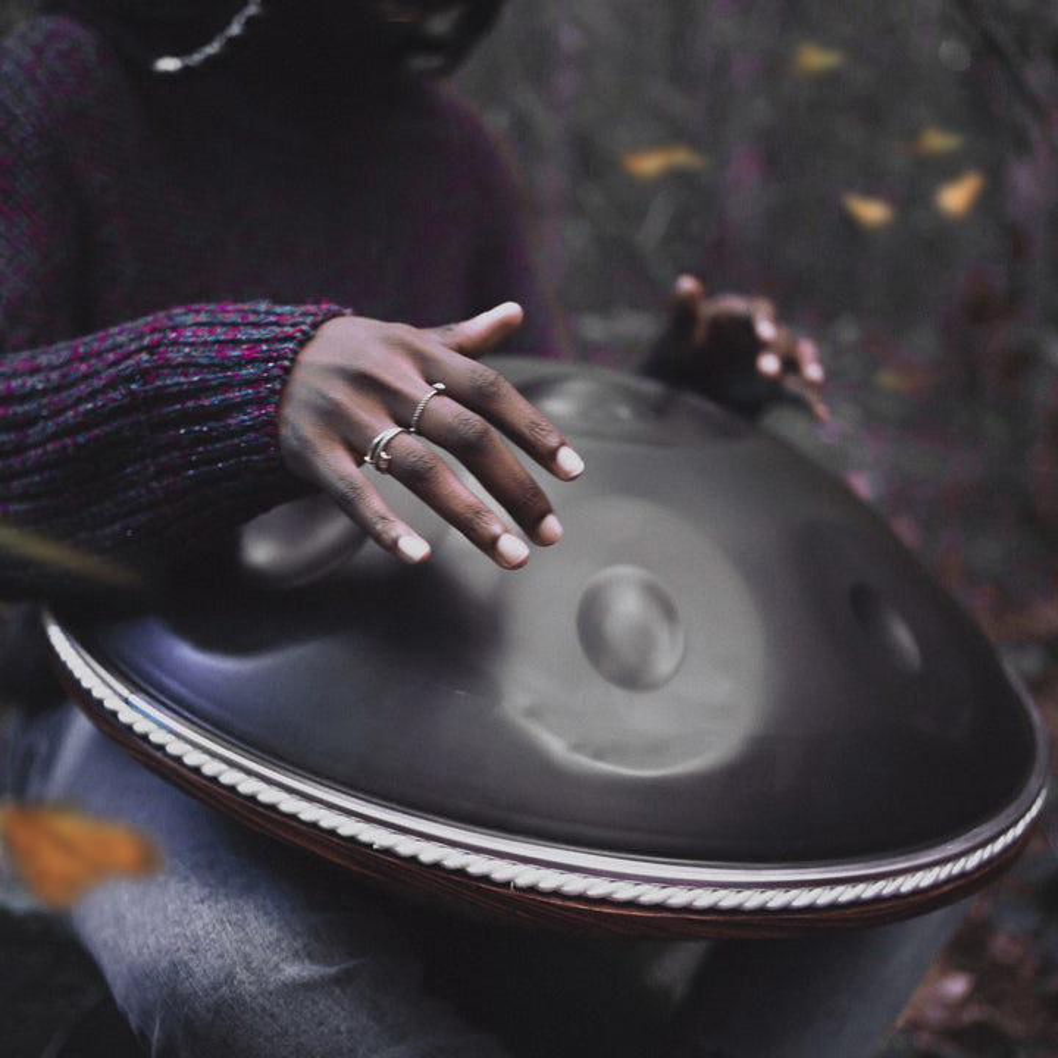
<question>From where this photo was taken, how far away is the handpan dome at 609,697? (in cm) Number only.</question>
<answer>68.1</answer>
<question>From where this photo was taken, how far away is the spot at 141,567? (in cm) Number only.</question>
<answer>74.5</answer>
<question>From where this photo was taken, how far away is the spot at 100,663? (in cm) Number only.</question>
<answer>72.9</answer>
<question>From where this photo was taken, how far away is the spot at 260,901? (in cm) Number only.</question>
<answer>73.7</answer>
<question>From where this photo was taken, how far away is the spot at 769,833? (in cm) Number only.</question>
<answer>66.9</answer>
